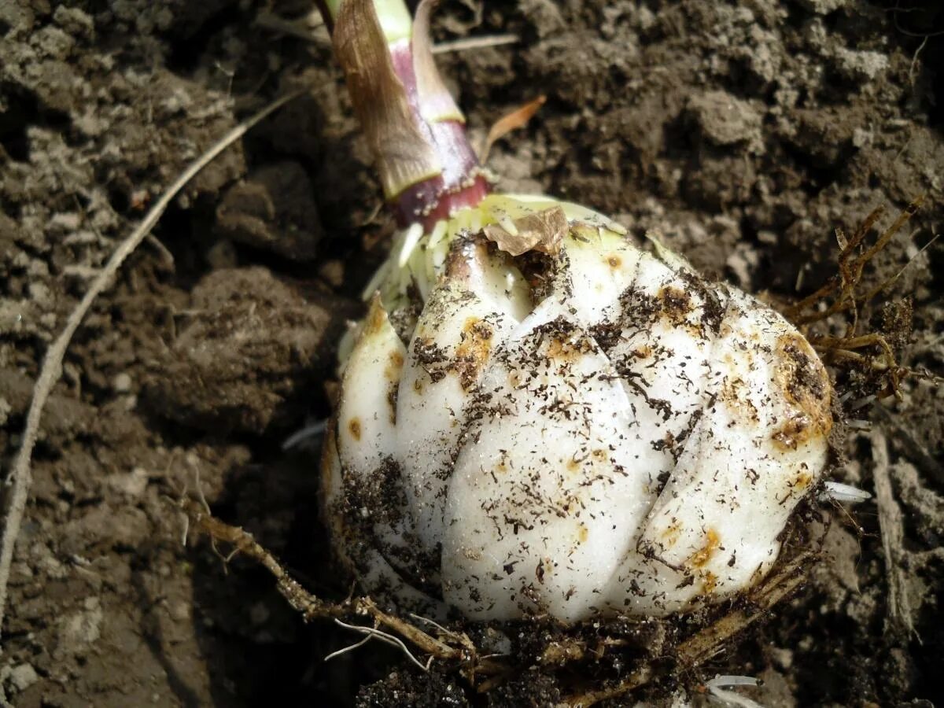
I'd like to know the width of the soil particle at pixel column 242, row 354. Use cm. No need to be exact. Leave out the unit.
3

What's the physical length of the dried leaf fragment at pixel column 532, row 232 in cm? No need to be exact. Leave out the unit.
1

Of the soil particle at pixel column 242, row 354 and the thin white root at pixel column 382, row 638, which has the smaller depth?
thin white root

